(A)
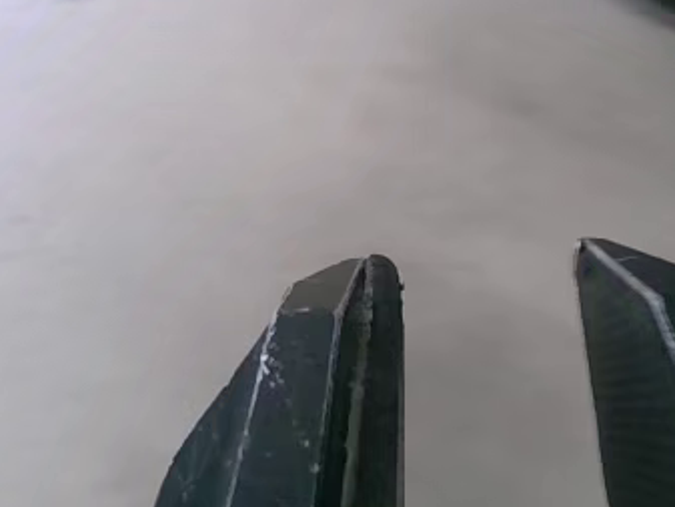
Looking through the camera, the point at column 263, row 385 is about 6.8 cm away.
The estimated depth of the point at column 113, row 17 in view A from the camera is 22.7 cm.
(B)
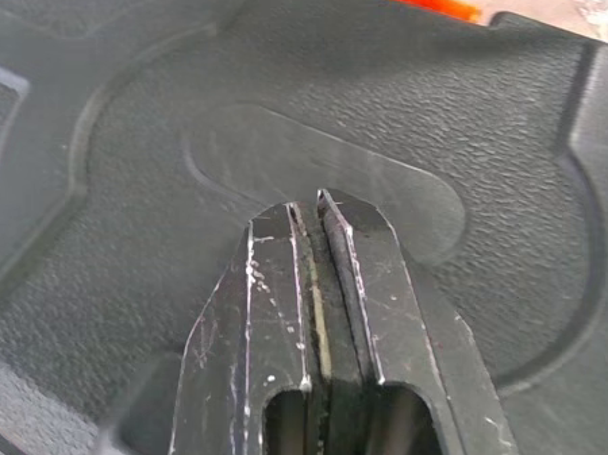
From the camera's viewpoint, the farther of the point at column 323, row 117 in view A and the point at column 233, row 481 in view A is the point at column 323, row 117 in view A.
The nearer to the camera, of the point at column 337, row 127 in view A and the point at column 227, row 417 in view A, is the point at column 227, row 417 in view A.
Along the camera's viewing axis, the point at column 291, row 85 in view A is 19.0 cm out.
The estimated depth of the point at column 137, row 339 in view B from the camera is 9.9 cm.
